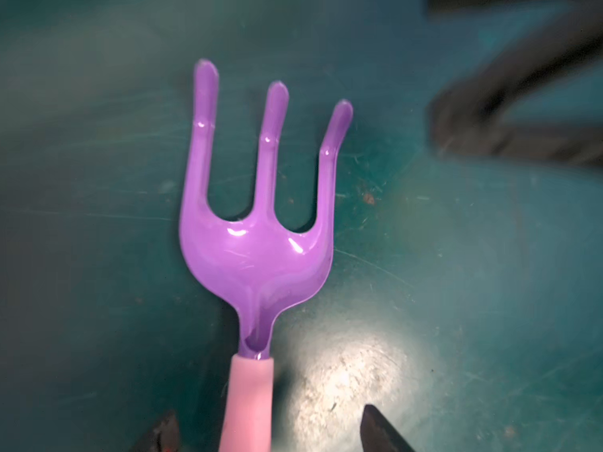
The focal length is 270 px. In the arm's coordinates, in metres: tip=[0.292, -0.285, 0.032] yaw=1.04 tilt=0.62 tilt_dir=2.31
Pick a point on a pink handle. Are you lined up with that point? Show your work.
Pink handle: at (248, 413)
Going straight down, the gripper lands at: (264, 392)
Error right in the image ≈ -0.006 m
Error up in the image ≈ -0.007 m
Image right, in the arm's axes = (cos(yaw), sin(yaw)) = (cos(1.04), sin(1.04)) = (0.506, 0.862)
Image up, in the arm's axes = (-sin(yaw), cos(yaw)) = (-0.862, 0.506)
Move = error right · image right + error up · image up = -0.006 · (0.506, 0.862) + (-0.007) · (-0.862, 0.506) = (0.003, -0.009) m
New position = tip + move = (0.292, -0.285) + (0.003, -0.009) = (0.295, -0.294) m
Distance to move = √(0.003² + (-0.009)²) = 0.009 m
Lined up (within 0.02 m)? 0.009 < 0.02, so yes
